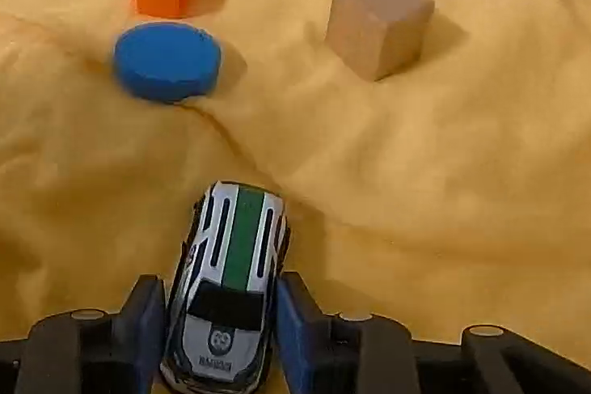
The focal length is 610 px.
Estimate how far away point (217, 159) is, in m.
0.20
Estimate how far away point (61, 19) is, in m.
0.24
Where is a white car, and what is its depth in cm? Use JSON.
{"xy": [232, 255], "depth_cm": 14.7}
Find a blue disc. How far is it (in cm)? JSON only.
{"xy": [160, 61], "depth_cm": 21.6}
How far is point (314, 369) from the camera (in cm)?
9.6
